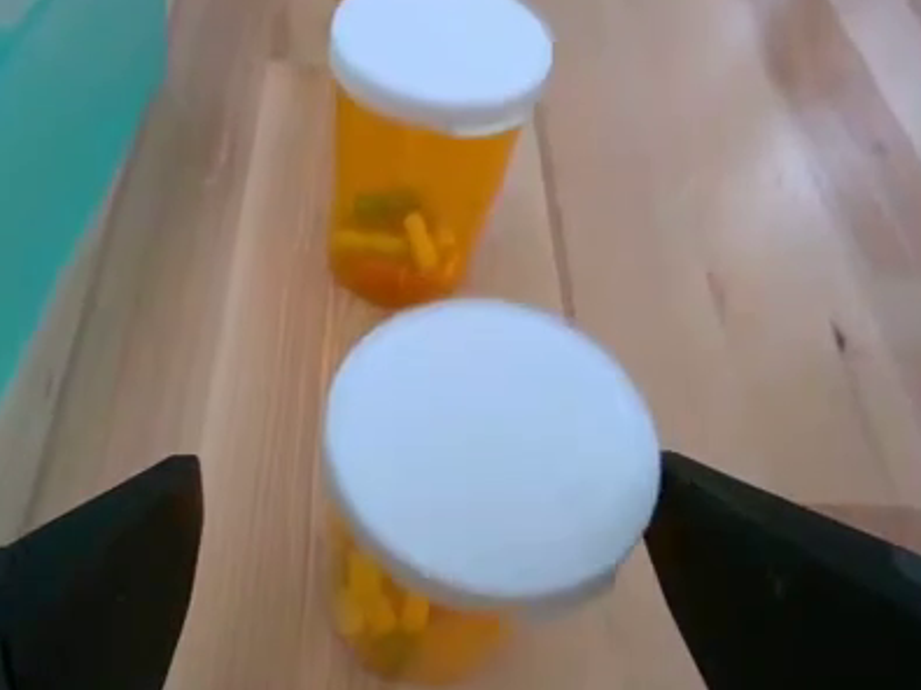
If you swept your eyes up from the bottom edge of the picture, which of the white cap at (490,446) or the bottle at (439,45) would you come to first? the white cap
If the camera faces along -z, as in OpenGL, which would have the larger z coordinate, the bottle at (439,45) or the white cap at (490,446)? the white cap
